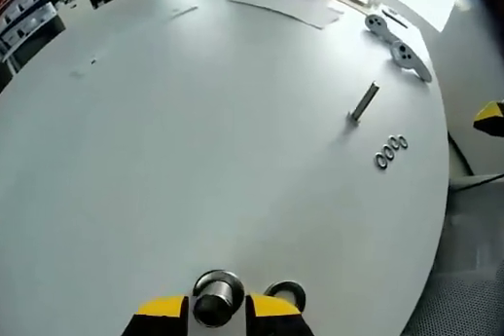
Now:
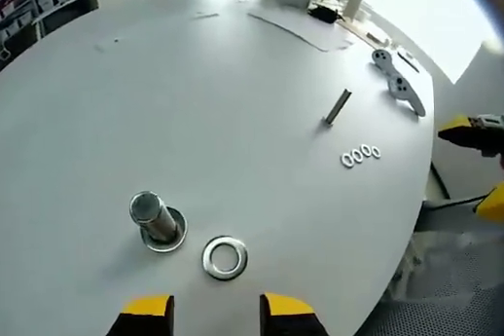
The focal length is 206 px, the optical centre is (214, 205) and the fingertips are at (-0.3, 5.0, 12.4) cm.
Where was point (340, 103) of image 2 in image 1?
[367, 99]
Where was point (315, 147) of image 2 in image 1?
[347, 151]
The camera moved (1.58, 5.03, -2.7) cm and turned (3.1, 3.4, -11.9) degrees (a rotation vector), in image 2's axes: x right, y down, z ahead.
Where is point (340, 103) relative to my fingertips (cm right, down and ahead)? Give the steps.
In image 1: (367, 99)
Lens distortion: too large to triangulate
Estimated depth: about 18.2 cm
Right of the camera: about 14.4 cm
Down from the camera: about -11.6 cm
From the fingertips = (right, down, depth) - fingertips = (14.4, -11.6, 18.2) - (-0.3, 5.0, 12.4) = (14.7, -16.6, 5.8) cm
Between the fingers? no
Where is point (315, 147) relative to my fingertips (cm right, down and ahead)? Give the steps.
In image 1: (347, 151)
Lens distortion: too large to triangulate
Estimated depth: about 20.5 cm
Right of the camera: about 11.4 cm
Down from the camera: about -6.5 cm
From the fingertips = (right, down, depth) - fingertips = (11.4, -6.5, 20.5) - (-0.3, 5.0, 12.4) = (11.7, -11.5, 8.1) cm
Between the fingers? no
